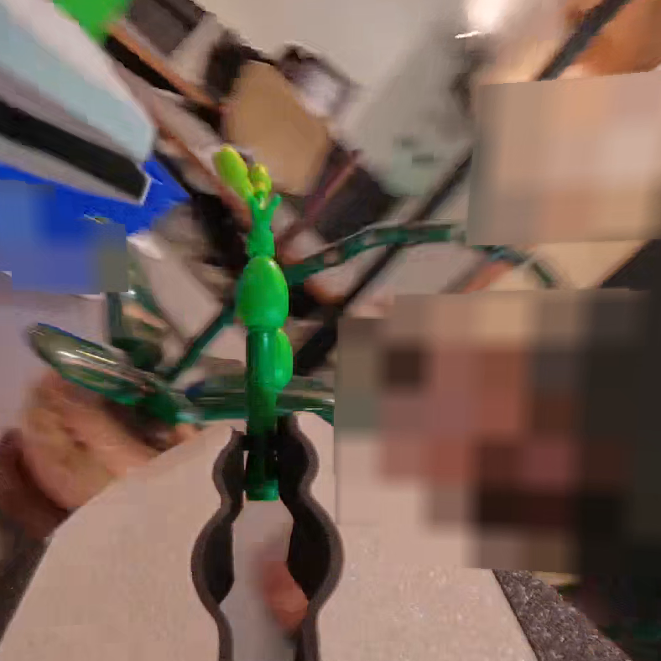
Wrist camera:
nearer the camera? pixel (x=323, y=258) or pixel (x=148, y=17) pixel (x=323, y=258)
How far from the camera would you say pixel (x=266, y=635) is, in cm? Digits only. 34.5
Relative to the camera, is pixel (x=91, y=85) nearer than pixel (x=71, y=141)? yes
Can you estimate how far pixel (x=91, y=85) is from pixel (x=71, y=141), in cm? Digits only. 3.2
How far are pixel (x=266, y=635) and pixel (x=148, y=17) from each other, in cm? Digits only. 326.8
